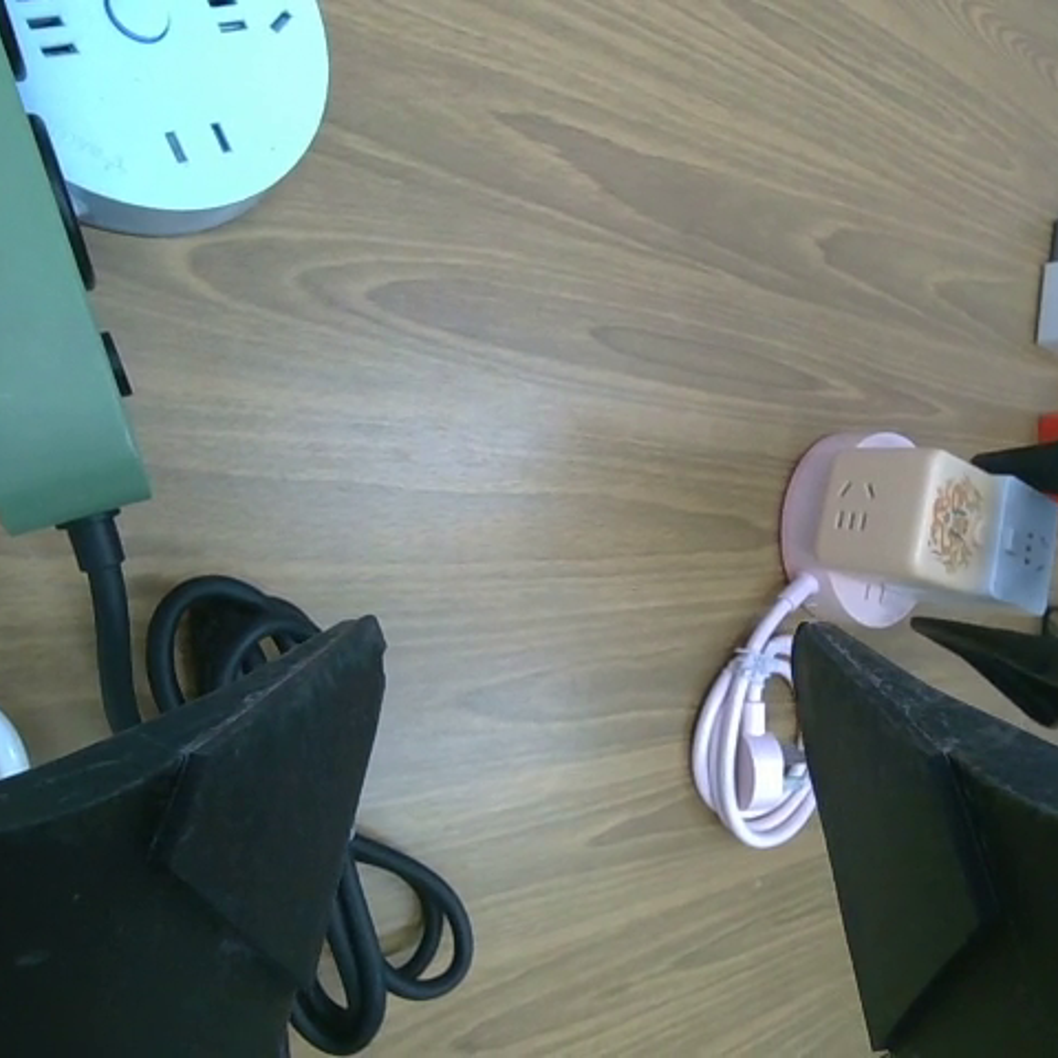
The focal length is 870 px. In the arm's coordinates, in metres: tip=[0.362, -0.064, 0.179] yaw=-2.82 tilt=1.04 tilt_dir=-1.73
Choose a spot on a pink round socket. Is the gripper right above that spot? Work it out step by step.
Pink round socket: pixel (847, 600)
Going straight down, the gripper lands at: (286, 586)
Offset right in the picture ~ 0.261 m
Offset up in the picture ~ -0.020 m
Picture right, in the arm's axes = (cos(yaw), sin(yaw)) = (cos(-2.82), sin(-2.82)) = (-0.949, -0.316)
Picture up, in the arm's axes = (-sin(yaw), cos(yaw)) = (0.316, -0.949)
Move = offset right * picture right + offset up * picture up = 0.261 * (-0.949, -0.316) + (-0.020) * (0.316, -0.949) = (-0.254, -0.063) m
Target = tip + move = (0.362, -0.064) + (-0.254, -0.063) = (0.108, -0.127) m
Length of the move = sqrt((-0.254)**2 + (-0.063)**2) = 0.262 m
Lined up (within 0.02 m)? 0.262 >= 0.02, so no
